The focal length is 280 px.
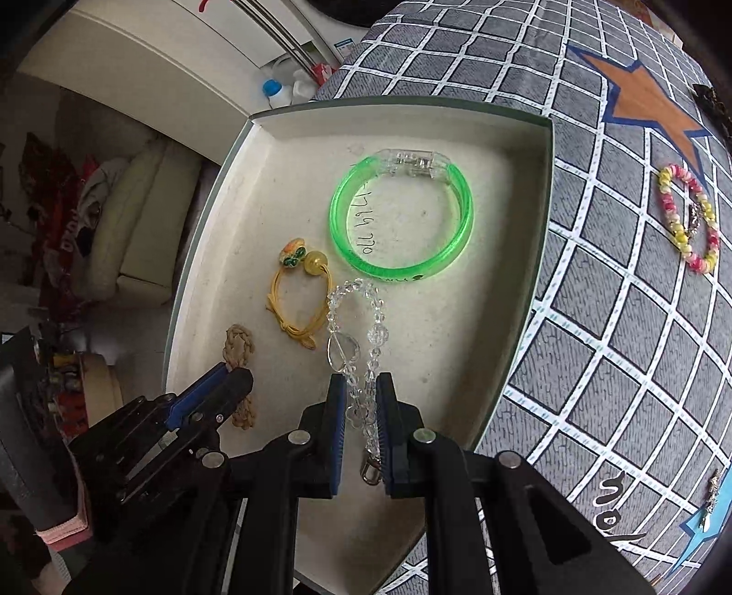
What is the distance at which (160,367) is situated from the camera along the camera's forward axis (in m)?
1.164

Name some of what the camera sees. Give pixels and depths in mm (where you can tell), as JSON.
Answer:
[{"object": "green bangle", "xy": [401, 215]}, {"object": "yellow cord bracelet", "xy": [298, 302]}, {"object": "clear bead bracelet", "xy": [362, 321]}, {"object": "tan braided cord", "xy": [239, 345]}, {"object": "shallow cream tray", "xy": [503, 321], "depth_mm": 119}]

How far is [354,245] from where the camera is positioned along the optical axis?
6.15 inches

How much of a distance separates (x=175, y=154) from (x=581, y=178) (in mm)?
1298

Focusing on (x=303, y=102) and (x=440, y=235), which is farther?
(x=303, y=102)

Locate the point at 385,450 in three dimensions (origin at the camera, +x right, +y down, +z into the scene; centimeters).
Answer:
(0.8, 4.0, 7.5)

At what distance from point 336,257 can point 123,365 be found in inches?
78.46

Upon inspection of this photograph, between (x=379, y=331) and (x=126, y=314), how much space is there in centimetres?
197.3

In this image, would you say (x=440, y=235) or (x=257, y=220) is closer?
(x=440, y=235)

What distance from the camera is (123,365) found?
1.363 meters

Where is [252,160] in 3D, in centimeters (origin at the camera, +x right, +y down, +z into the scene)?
(-8.5, -12.3, 19.3)

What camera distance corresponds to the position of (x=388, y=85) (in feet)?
0.552

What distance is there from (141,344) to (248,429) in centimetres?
161.3

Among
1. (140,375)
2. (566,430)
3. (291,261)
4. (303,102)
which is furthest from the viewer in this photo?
(140,375)

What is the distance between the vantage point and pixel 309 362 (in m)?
0.161

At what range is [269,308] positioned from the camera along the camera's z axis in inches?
6.84

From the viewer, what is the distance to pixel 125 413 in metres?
0.122

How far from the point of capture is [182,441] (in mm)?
104
